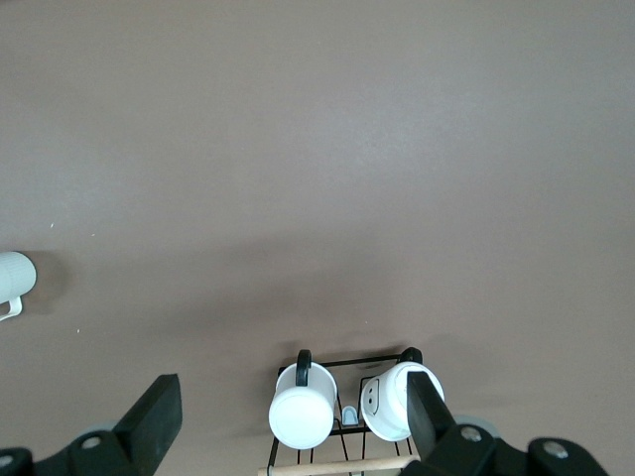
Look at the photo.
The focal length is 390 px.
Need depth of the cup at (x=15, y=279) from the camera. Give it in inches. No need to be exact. Roughly 23 inches from the viewpoint.
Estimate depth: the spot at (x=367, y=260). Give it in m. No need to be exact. It's roughly 0.62 meters from the lens.
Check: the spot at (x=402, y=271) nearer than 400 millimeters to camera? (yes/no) No.
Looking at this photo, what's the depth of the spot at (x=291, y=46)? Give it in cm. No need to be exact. It's 57 centimeters away.
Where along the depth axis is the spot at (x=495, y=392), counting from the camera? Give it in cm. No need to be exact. About 65 centimeters.
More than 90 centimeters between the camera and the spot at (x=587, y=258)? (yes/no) No.
